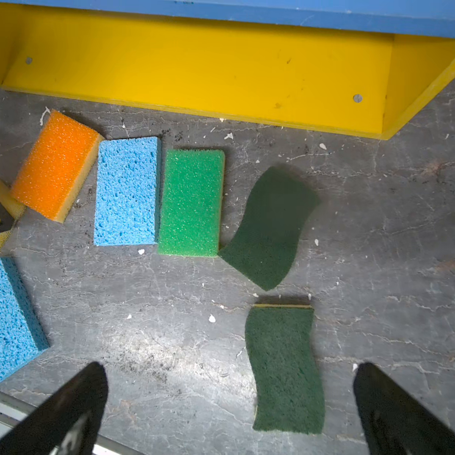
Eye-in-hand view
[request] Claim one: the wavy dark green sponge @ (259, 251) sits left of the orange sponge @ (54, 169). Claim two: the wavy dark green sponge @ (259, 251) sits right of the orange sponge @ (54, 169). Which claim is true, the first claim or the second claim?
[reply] the second claim
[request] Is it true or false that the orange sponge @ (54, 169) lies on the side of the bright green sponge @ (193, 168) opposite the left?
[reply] false
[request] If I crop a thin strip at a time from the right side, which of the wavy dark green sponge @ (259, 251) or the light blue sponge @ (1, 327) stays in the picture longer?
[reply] the light blue sponge
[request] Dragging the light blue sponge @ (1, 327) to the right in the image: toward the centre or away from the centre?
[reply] toward the centre
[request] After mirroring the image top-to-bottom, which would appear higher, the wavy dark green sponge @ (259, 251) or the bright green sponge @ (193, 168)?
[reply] the wavy dark green sponge
